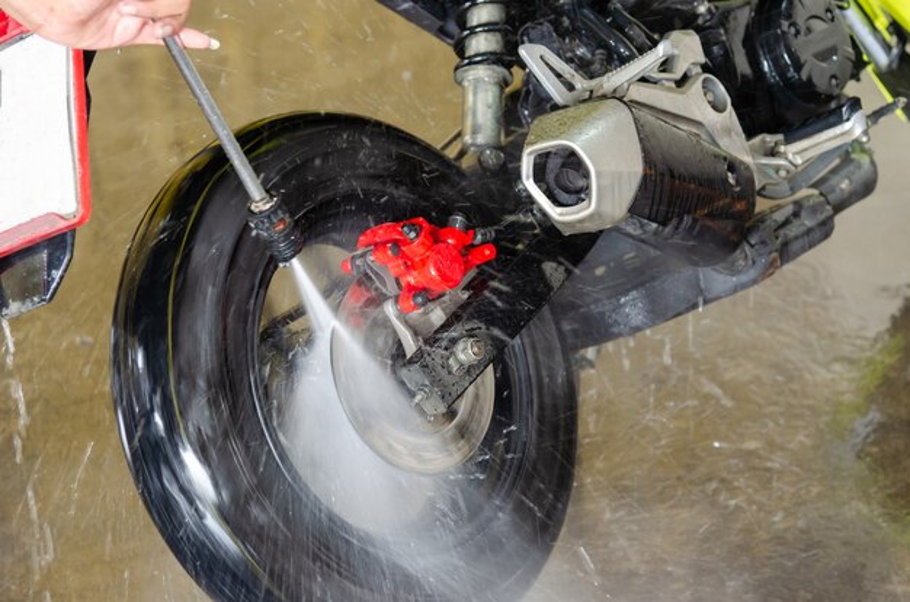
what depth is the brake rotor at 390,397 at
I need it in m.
1.271

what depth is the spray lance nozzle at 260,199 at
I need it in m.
1.142

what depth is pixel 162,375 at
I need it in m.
1.122

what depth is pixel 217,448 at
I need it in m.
1.126

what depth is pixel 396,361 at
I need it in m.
1.281

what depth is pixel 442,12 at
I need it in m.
1.431

